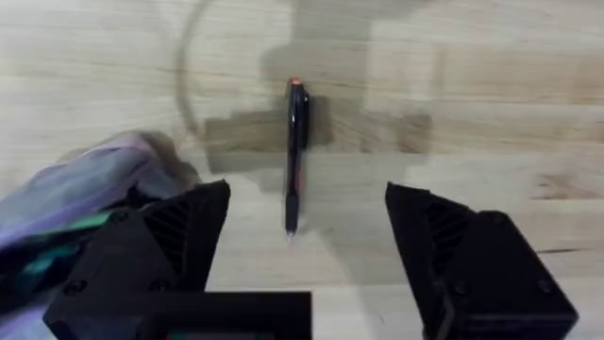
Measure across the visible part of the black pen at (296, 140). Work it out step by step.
True size ≈ 13.3 cm
Edges: (295, 231), (298, 79)
Size in the image = √((298 - 295)² + (231 - 79)²) = 152 px
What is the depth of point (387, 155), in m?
0.300
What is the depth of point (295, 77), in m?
0.272
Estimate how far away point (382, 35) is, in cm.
26.7
